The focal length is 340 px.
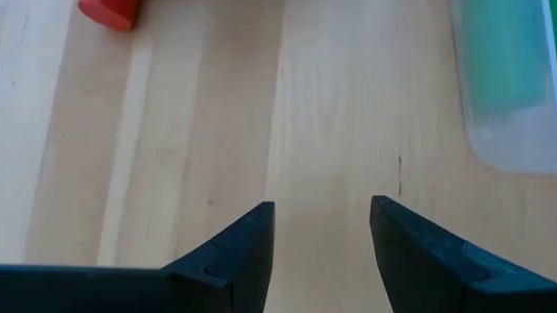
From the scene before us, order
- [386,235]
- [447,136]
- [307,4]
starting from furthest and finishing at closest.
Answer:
[307,4]
[447,136]
[386,235]

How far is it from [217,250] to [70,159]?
183 millimetres

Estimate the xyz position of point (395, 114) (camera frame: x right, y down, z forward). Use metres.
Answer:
(0.067, -0.024, 0.192)

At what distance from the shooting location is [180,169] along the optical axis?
200 millimetres

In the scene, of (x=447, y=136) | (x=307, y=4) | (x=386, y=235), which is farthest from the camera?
(x=307, y=4)

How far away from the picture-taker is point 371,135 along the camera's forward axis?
0.192 metres

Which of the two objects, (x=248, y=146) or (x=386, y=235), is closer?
(x=386, y=235)

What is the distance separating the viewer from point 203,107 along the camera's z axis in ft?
0.671

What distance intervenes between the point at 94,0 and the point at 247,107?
0.345 ft

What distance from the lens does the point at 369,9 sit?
20.3cm

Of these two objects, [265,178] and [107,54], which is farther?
[107,54]

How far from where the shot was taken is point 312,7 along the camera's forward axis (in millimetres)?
207

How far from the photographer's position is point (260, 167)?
195 millimetres

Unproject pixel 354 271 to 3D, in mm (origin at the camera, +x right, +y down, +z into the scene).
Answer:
(41, 62, 182)

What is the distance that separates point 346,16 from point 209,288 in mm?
195

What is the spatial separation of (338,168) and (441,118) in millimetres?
65

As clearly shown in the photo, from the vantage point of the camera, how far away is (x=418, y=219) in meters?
0.085

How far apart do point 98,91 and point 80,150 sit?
0.039 m

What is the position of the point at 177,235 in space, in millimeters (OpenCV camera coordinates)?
(-58, 45, 194)

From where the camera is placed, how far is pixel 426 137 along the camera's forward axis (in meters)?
0.188

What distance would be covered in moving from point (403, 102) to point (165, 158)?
5.63 inches

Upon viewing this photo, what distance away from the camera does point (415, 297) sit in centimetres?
7.4
